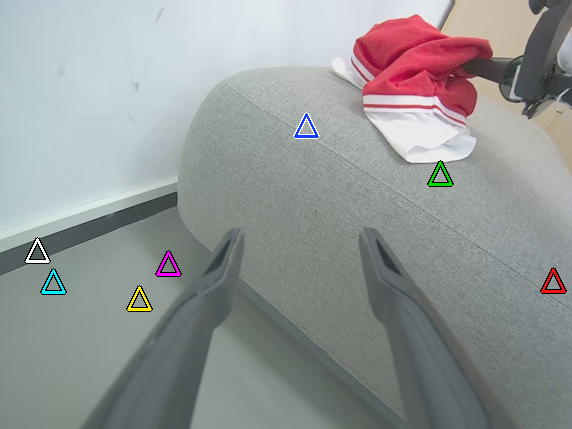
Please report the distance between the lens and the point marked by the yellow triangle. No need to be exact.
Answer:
Its depth is about 44 cm.
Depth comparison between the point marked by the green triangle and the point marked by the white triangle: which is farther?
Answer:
The point marked by the white triangle, it's more distant.
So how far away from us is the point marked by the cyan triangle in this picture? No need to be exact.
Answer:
Around 41 cm.
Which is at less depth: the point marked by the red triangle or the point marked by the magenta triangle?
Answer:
The point marked by the red triangle is the nearer one.
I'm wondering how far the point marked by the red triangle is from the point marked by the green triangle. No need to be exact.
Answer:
Estimated: 13 cm.
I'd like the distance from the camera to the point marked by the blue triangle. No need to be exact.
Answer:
Estimated at 31 cm.
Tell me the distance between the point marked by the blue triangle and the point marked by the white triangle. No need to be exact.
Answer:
Around 43 cm.
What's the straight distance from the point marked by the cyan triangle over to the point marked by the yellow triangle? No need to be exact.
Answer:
Close to 12 cm.
